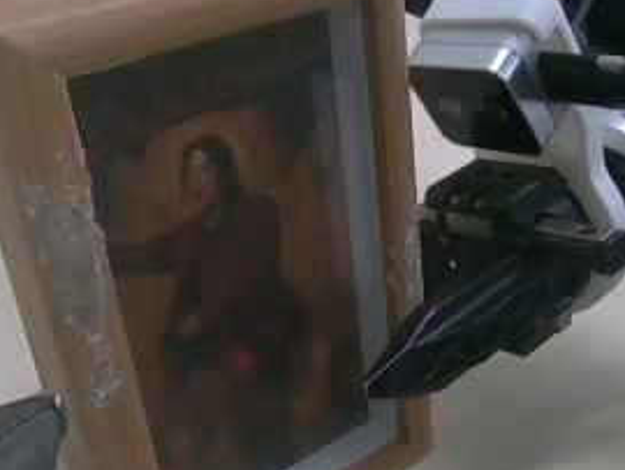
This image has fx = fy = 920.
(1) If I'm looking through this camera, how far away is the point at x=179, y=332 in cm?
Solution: 23.3
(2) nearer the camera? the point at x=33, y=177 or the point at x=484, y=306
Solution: point at x=33, y=177
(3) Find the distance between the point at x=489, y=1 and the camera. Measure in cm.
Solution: 29.2
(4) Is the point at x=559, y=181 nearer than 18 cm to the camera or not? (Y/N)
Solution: N.
